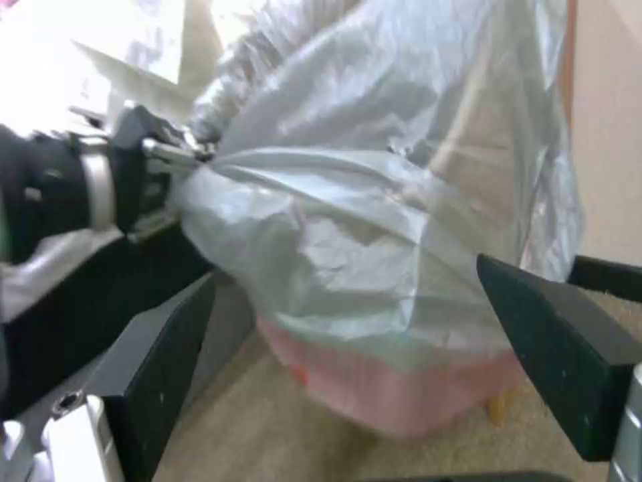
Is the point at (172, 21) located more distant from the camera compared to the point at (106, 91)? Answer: no
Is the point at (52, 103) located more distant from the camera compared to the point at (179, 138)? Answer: yes
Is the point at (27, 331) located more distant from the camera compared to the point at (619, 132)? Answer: no
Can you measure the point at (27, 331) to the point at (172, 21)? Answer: 36.8 cm
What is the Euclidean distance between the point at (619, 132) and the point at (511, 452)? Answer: 42.2 cm
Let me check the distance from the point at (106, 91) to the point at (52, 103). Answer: 6.3 cm
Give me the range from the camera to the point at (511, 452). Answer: 46.3 cm
